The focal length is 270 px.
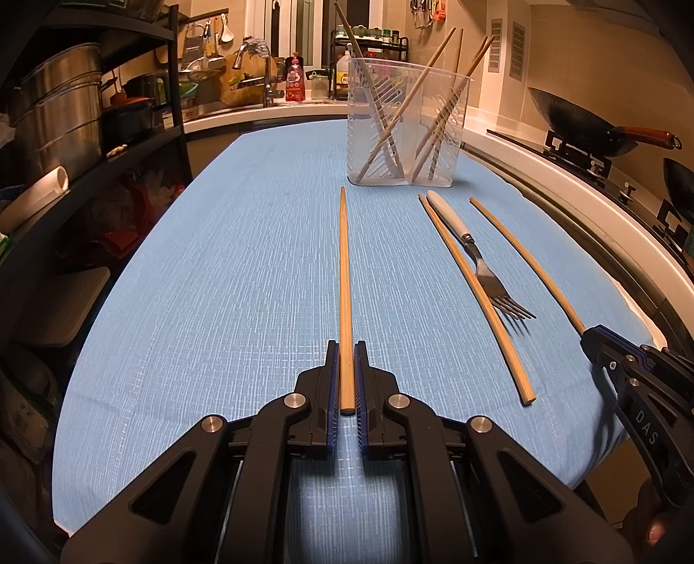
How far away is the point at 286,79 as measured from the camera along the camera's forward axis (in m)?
1.071

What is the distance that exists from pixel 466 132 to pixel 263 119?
2.199 ft

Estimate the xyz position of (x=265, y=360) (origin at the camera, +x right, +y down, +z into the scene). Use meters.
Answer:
(-0.042, 0.040, 0.128)

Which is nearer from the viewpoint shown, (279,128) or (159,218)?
(279,128)

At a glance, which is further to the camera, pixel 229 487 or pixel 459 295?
pixel 459 295

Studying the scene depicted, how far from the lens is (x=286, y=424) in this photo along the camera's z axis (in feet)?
0.216

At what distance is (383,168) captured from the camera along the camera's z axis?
0.992ft

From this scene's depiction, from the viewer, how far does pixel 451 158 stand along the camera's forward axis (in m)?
0.305

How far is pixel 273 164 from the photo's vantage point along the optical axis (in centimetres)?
37.2

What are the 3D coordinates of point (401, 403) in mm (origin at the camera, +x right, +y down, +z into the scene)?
(16, 37, 75)

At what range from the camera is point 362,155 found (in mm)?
290

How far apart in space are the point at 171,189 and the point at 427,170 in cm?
95.0

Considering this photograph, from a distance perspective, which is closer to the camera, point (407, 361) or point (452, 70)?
point (407, 361)

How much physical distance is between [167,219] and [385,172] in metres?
0.265

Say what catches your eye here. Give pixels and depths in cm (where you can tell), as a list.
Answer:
- blue cloth [216,282]: 17.1 cm
- clear utensil holder [406,129]
- wooden chopstick [343,278]: 17.7 cm

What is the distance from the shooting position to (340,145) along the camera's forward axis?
0.462 metres

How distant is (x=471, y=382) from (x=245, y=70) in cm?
138.1

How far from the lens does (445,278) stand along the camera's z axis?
0.181 m
